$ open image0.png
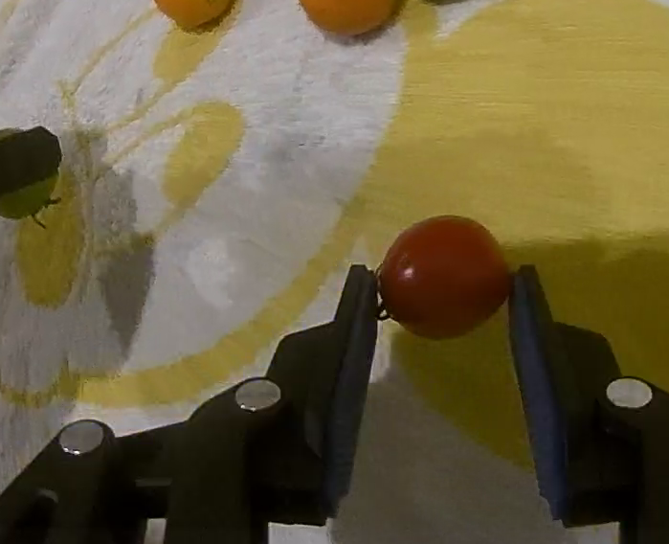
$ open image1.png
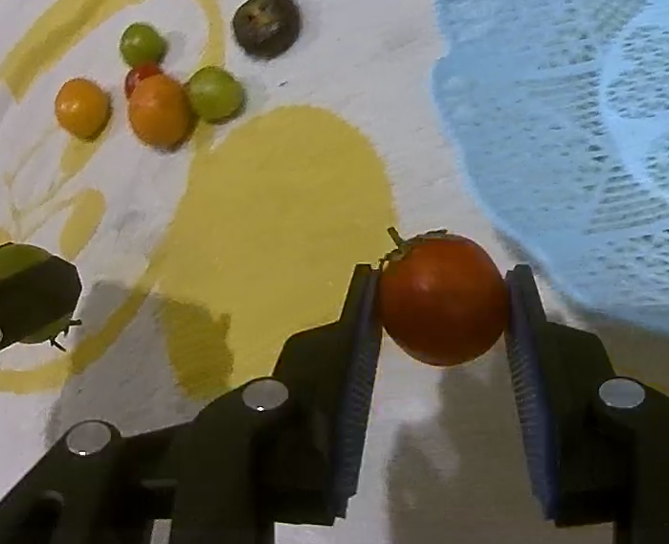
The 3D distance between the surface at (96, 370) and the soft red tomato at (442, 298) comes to 249 mm.
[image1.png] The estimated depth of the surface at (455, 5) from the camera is 189 mm.
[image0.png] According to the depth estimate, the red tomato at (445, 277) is 120 mm from the camera.
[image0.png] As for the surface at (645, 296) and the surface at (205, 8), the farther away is the surface at (205, 8).
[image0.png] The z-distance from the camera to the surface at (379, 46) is 203 mm.
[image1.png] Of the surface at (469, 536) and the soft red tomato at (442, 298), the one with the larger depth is the surface at (469, 536).
